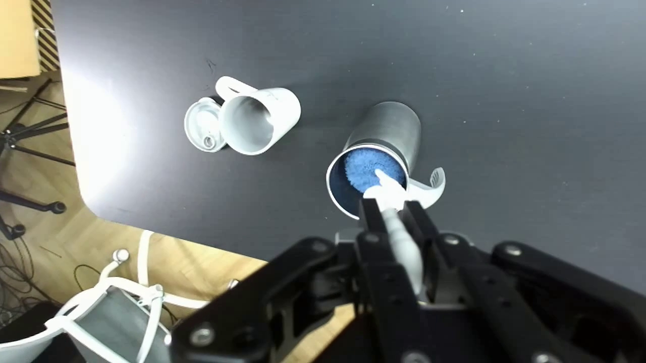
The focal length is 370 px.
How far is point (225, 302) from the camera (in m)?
0.094
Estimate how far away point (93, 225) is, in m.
1.931
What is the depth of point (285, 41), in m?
0.571
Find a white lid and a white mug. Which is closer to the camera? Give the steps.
White lid: at (200, 119), depth: about 64.8 cm
White mug: at (243, 120), depth: about 54.8 cm
Comparison: 54.8 < 64.8
Answer: white mug
